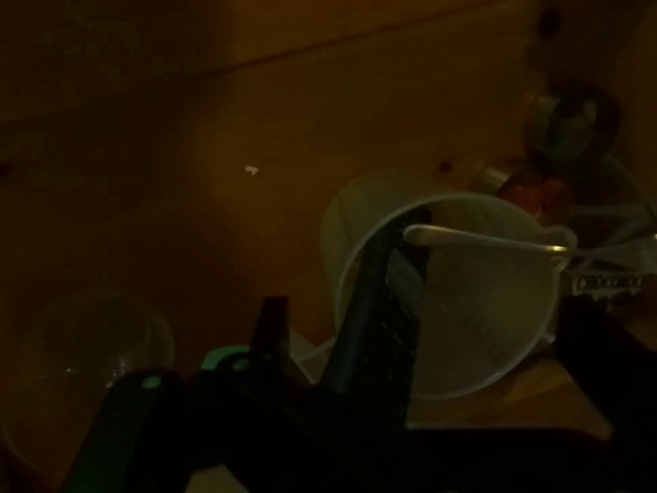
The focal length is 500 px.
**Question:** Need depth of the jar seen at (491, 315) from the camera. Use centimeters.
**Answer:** 33.8 centimeters

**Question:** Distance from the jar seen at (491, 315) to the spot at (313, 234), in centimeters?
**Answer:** 14.0 centimeters

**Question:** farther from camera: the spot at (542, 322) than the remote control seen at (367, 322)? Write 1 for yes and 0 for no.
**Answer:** 1

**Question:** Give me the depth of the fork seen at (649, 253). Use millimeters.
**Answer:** 282 millimeters

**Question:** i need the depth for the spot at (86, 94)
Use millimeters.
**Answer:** 312 millimeters

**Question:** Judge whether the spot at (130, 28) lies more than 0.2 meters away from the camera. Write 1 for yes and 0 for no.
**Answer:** 1

